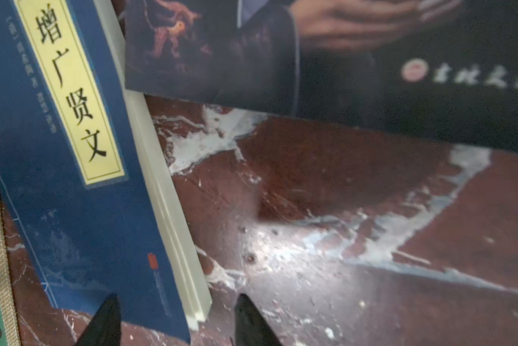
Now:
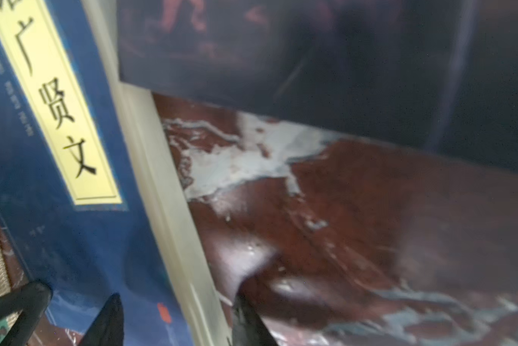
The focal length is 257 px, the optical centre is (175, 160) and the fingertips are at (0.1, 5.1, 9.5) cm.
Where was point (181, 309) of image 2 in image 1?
[167, 254]
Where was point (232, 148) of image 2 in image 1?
[200, 133]
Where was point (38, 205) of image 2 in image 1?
[53, 190]
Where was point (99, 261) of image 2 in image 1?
[102, 231]
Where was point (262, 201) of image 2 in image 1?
[221, 168]
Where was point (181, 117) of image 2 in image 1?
[166, 114]
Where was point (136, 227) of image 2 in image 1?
[136, 191]
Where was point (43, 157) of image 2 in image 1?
[62, 148]
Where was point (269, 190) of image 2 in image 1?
[225, 159]
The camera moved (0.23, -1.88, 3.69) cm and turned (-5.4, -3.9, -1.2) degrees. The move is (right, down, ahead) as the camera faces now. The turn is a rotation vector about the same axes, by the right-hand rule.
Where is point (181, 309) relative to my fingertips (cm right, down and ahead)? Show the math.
Same point in image 1: (167, 254)
Lens distortion: small
Corrected for the turn = (167, 254) rotated by (5.4, 3.9, 1.2) degrees = (183, 227)
Parallax in y = 227 - 309 = -82 px
Pixels from centre = 227 - 160 = 67 px
Depth = (focal length · move down - pixels from centre · move ahead) / parallax = (257 · (-1.88) - 67 · 3.69) / (-82) = (-483.16 - 247.23) / (-82) = -730.39 / (-82) = 8.9 cm
Right of the camera ≈ 0.2 cm
Down from the camera ≈ 4.8 cm
From the fingertips = (right, down, depth) - fingertips = (0.2, 4.8, 8.9) - (0.1, 5.1, 9.5) = (0.1, -0.3, -0.6) cm
Between the fingers? yes
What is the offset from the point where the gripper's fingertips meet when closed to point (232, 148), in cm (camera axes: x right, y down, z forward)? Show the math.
Same point in image 1: (200, 133)
Lens distortion: small
Corrected for the turn = (200, 133) rotated by (5.4, 3.9, 1.2) degrees = (219, 109)
Parallax in y = 109 - 148 = -39 px
Pixels from centre = 109 - 160 = -51 px
Depth = (focal length · move down - pixels from centre · move ahead) / parallax = (257 · (-1.88) - (-51) · 3.69) / (-39) = (-483.16 - (-188.19)) / (-39) = -294.97 / (-39) = 7.6 cm
Right of the camera = (x - centre x) · depth / focal length = (232 - 175) · 7.6 / 257 = 1.7 cm
Down from the camera = (y - centre y) · depth / focal length = (148 - 160) · 7.6 / 257 = -0.4 cm
From the fingertips = (right, down, depth) - fingertips = (1.7, -0.4, 7.6) - (0.1, 5.1, 9.5) = (1.6, -5.5, -1.9) cm
Between the fingers? no
